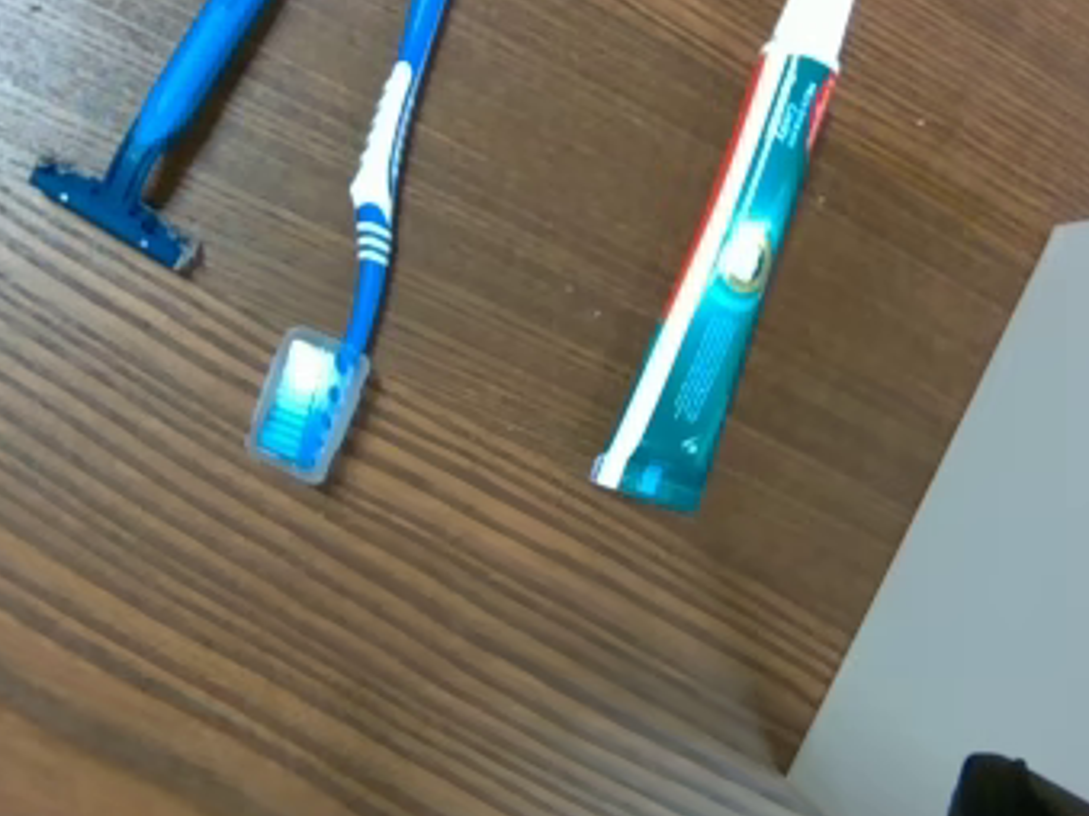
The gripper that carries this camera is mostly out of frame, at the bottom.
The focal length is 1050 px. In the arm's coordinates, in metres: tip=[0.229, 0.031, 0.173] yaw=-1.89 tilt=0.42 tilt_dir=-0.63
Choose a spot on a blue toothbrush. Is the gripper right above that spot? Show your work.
Blue toothbrush: pixel (380, 178)
Where the gripper would land: (352, 521)
Gap right in the image ~ 0.006 m
Gap up in the image ~ 0.089 m
Image right, in the arm's axes = (cos(yaw), sin(yaw)) = (cos(-1.89), sin(-1.89)) = (-0.314, -0.949)
Image up, in the arm's axes = (-sin(yaw), cos(yaw)) = (0.949, -0.314)
Move = gap right * image right + gap up * image up = 0.006 * (-0.314, -0.949) + 0.089 * (0.949, -0.314) = (0.083, -0.034) m
Target = tip + move = (0.229, 0.031) + (0.083, -0.034) = (0.312, -0.003) m
Distance to move = sqrt(0.083**2 + (-0.034)**2) = 0.090 m
Lined up (within 0.02 m)? 0.090 >= 0.02, so no
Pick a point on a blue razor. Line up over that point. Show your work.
Blue razor: pixel (194, 65)
Where the gripper would land: (352, 521)
Gap right in the image ~ -0.040 m
Gap up in the image ~ 0.114 m
Image right, in the arm's axes = (cos(yaw), sin(yaw)) = (cos(-1.89), sin(-1.89)) = (-0.314, -0.949)
Image up, in the arm's axes = (-sin(yaw), cos(yaw)) = (0.949, -0.314)
Move = gap right * image right + gap up * image up = -0.040 * (-0.314, -0.949) + 0.114 * (0.949, -0.314) = (0.121, 0.002) m
Target = tip + move = (0.229, 0.031) + (0.121, 0.002) = (0.350, 0.033) m
Distance to move = sqrt(0.121**2 + 0.002**2) = 0.121 m
Lined up already (within 0.02 m)? 0.121 >= 0.02, so no
